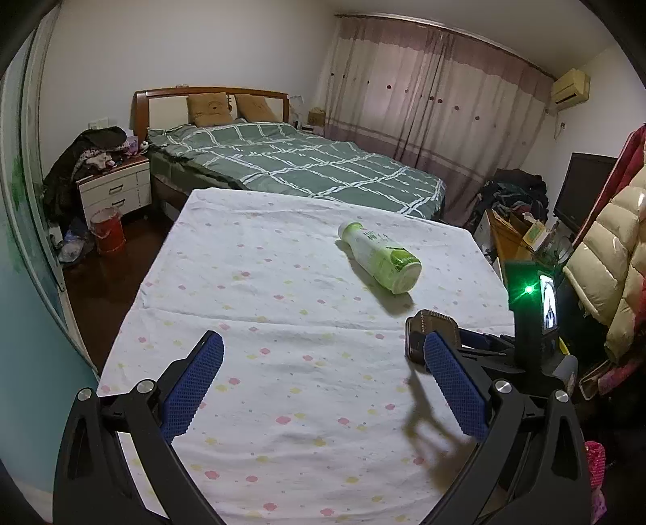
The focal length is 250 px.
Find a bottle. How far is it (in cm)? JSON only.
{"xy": [380, 259], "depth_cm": 32.6}
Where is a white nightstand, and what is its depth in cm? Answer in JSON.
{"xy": [115, 190], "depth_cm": 122.8}
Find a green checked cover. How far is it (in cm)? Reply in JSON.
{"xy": [303, 166], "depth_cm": 141.3}
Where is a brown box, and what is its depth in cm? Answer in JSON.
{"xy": [428, 323], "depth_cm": 26.2}
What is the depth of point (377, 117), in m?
2.743
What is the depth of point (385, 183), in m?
1.440
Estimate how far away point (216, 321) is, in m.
0.239
